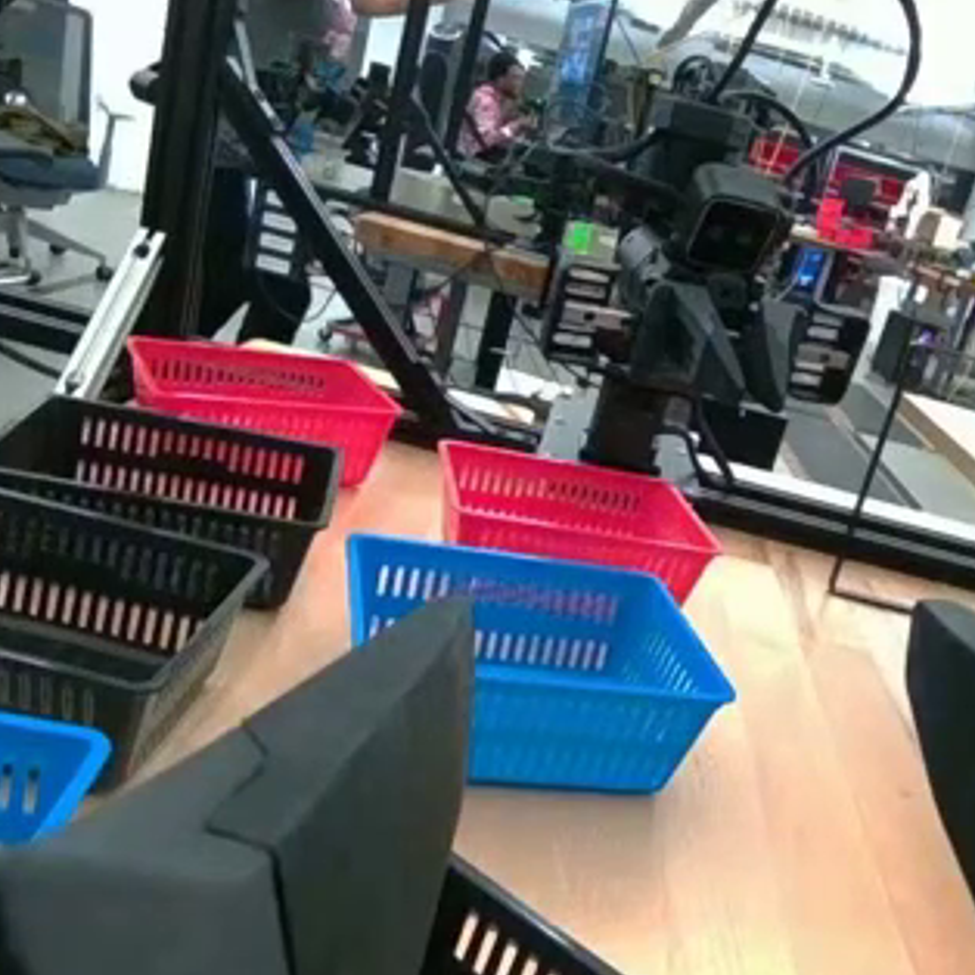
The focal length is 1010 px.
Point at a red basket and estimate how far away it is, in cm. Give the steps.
Location: (299, 411)
Edge pixels: (133, 340), (382, 437)
Size in the image = sqrt((382 - 133)**2 + (437 - 340)**2) = 267 px
Actual size ~ 16.6 cm
Depth = focal length * actual size / size in the image = 1010 * 16.6 / 267 = 62.8 cm
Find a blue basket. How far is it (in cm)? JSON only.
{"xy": [603, 690], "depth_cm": 39.3}
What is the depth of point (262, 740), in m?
0.072
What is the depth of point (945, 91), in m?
3.856
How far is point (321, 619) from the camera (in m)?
0.498
